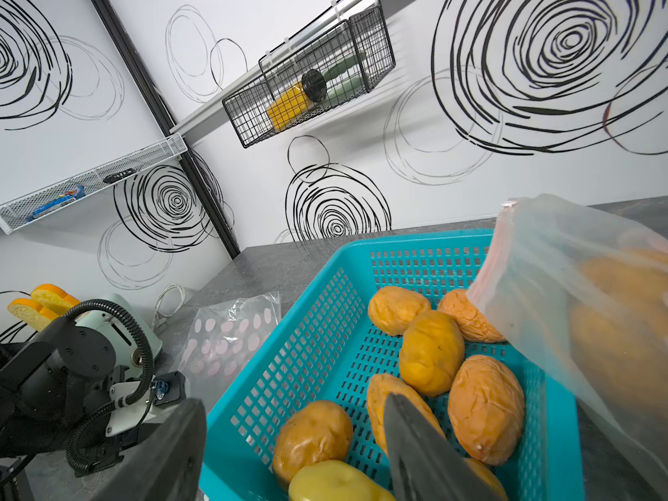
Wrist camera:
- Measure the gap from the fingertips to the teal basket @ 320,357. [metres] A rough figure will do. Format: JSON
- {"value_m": 0.29}
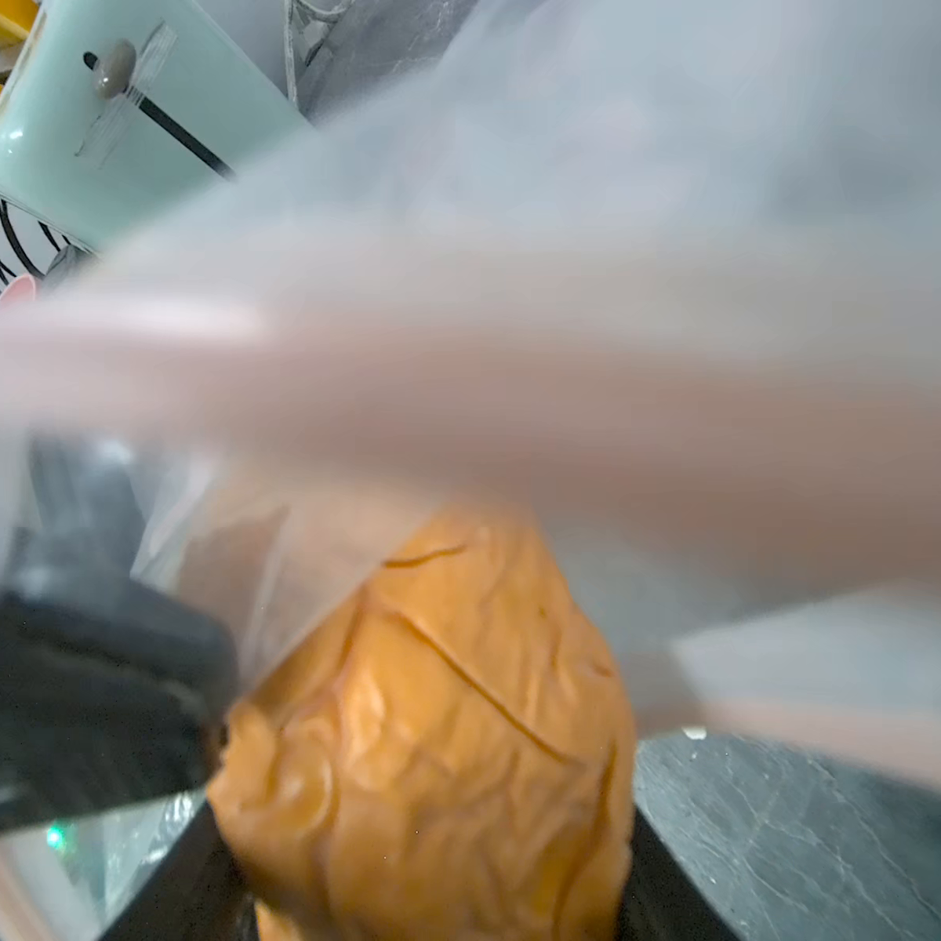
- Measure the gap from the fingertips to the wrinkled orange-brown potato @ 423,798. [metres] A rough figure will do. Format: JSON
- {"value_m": 0.04}
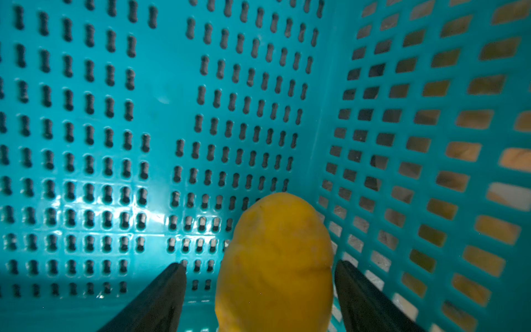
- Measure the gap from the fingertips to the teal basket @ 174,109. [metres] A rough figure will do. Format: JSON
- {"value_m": 0.09}
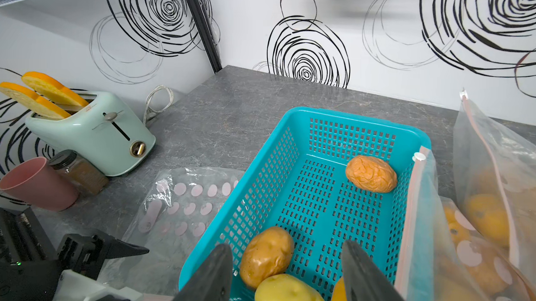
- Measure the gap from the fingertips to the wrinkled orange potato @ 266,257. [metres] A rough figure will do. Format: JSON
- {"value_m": 0.23}
